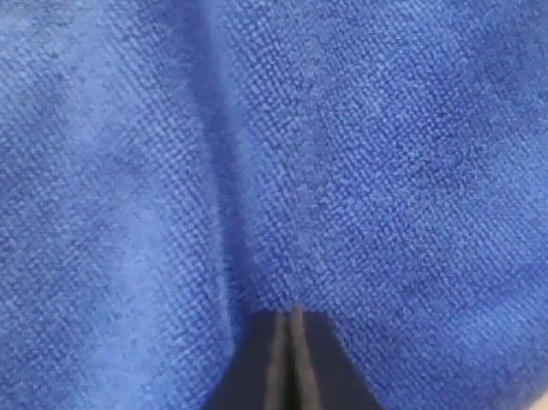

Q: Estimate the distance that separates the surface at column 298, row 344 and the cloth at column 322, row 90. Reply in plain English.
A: About 47mm.
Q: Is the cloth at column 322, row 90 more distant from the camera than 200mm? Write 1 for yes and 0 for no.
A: 0
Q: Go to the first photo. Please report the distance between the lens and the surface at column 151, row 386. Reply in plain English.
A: I'd say 114mm.
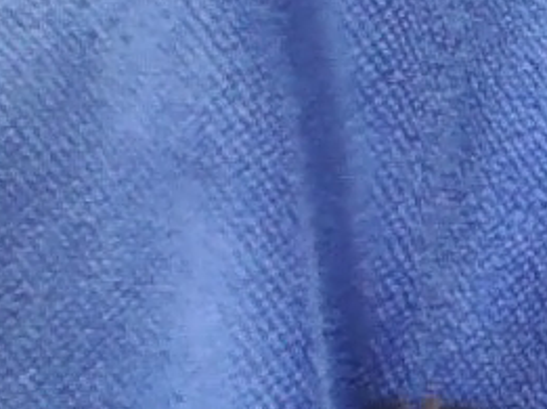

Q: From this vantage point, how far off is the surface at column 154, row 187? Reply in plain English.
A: Roughly 122mm from the viewpoint.
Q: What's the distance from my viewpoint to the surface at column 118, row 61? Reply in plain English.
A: It's 124mm away.
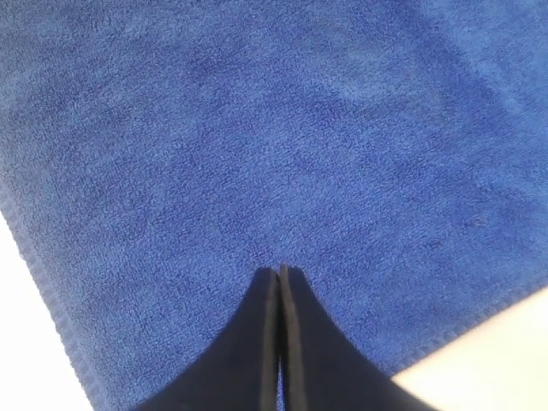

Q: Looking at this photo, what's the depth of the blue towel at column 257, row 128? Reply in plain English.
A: That's 173mm.
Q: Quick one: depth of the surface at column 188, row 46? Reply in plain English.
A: It's 176mm away.
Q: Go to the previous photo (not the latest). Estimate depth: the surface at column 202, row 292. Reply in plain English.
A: Depth: 119mm.
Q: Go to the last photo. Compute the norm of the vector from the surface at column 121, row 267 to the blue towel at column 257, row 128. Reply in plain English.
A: Somewhere around 78mm.
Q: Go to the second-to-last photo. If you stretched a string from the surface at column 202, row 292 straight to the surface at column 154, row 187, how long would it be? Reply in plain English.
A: I'd say 13mm.
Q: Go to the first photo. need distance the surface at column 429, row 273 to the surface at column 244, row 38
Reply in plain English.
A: About 55mm apart.
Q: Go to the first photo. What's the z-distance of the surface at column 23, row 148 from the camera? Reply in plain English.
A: Maybe 116mm.
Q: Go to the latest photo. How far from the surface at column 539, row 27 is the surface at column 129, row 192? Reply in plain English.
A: ~185mm
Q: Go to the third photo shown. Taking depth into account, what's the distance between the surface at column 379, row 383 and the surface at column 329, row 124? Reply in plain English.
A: Straight line: 122mm.
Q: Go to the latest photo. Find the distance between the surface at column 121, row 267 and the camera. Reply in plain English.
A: The camera is 168mm from the surface at column 121, row 267.
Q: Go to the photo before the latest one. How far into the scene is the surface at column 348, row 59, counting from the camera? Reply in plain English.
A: About 122mm from the camera.
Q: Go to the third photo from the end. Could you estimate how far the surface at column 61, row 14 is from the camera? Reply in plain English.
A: The camera is 121mm from the surface at column 61, row 14.
